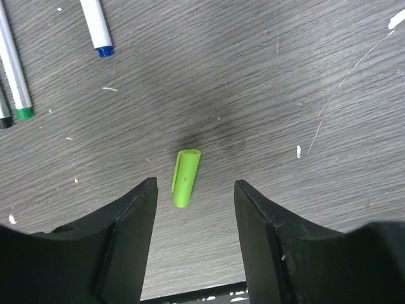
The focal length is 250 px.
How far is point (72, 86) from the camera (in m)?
0.158
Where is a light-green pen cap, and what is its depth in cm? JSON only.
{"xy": [185, 177], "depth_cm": 16.0}
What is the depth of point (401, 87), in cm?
13.3
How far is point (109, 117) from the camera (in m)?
0.163
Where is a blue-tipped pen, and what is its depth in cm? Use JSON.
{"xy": [96, 25], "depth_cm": 13.4}
